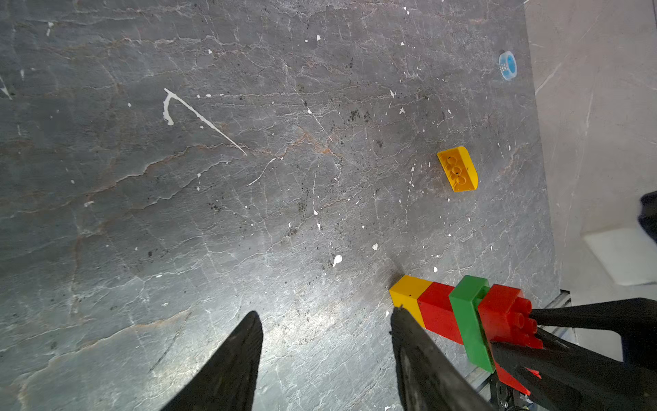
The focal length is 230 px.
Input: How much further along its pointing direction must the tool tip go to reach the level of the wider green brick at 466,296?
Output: approx. 7.1 cm
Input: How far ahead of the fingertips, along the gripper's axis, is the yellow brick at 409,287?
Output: approx. 12.1 cm
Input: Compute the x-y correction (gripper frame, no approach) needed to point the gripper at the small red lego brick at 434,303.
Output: 10.1 cm to the right; 9.4 cm down
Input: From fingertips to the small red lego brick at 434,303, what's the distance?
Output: approx. 16.4 cm
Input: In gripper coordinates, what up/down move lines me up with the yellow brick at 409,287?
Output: 10.9 cm down
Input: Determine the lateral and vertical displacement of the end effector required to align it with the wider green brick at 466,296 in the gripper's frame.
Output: 11.4 cm to the right; 6.5 cm down
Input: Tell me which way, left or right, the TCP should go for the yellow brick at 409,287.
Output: right
